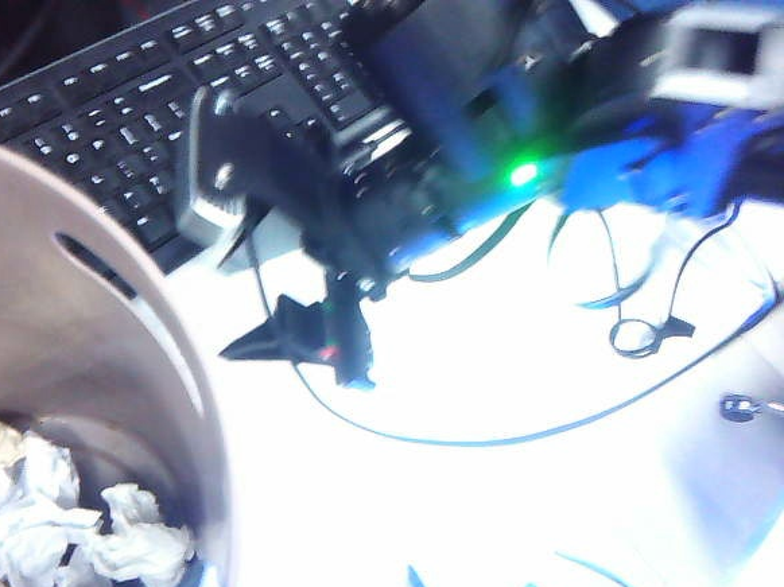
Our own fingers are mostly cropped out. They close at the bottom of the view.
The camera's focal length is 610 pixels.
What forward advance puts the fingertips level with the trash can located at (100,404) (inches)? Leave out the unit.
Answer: 8
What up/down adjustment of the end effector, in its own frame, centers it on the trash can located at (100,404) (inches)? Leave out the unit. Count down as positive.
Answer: 5
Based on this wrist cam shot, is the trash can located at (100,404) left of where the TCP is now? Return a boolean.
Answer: true
